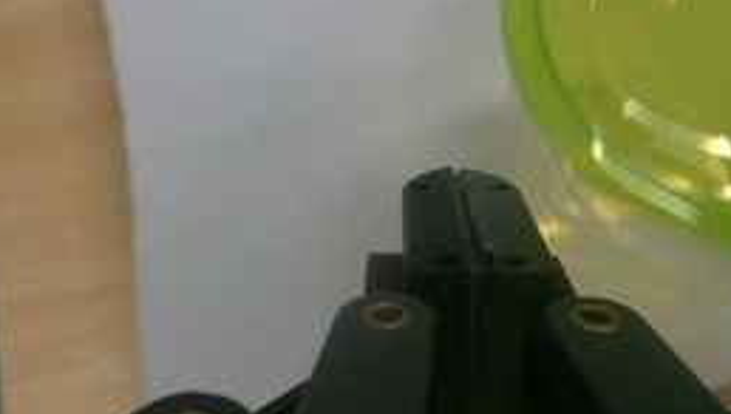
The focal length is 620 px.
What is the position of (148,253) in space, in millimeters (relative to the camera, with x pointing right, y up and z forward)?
(-55, -12, 160)

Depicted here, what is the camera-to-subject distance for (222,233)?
0.535 ft

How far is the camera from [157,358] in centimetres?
15.0

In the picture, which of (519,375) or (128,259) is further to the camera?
(128,259)

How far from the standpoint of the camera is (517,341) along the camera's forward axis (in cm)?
8.4

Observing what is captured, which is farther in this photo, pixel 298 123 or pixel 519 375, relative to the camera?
pixel 298 123

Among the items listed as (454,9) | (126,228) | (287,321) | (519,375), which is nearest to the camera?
(519,375)

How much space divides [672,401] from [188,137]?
0.470ft

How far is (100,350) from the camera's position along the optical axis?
0.163 m

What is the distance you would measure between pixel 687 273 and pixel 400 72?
0.101 metres

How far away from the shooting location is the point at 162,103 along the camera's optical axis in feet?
0.580

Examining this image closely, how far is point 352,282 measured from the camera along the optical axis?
16.1 centimetres

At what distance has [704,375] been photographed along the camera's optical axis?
5.95 inches

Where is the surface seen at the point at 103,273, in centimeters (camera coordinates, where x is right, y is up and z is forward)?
(-7.0, -1.8, 17.1)

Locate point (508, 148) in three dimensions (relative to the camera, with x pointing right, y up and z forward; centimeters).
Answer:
(4.2, 1.7, 17.9)

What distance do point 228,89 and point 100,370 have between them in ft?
0.271

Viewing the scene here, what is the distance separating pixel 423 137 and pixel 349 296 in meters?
0.052

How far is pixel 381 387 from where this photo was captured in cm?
6.5

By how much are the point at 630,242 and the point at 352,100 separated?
8.8 centimetres

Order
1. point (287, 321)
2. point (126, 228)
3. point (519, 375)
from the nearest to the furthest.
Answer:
point (519, 375)
point (287, 321)
point (126, 228)

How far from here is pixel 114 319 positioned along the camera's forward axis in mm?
166

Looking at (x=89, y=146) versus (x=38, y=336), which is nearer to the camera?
(x=38, y=336)
